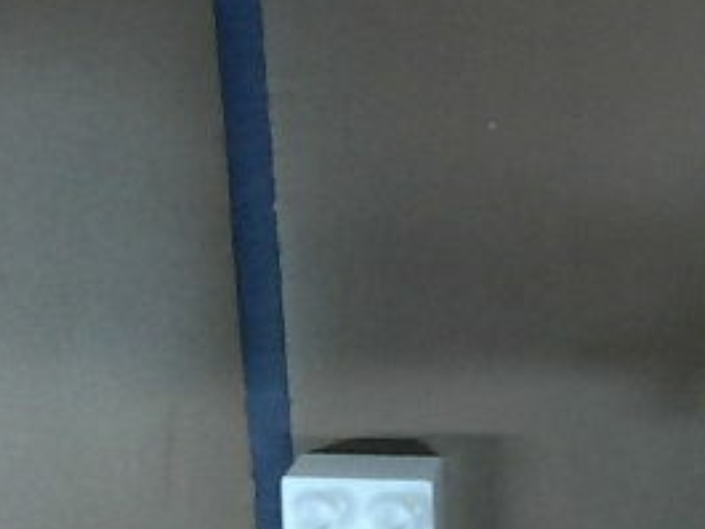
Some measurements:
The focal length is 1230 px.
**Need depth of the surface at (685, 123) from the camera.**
0.247 m

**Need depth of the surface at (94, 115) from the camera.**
0.273 m

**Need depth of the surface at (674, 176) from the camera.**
0.248 m

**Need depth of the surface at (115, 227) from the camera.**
0.275 m

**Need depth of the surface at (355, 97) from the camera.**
0.260 m

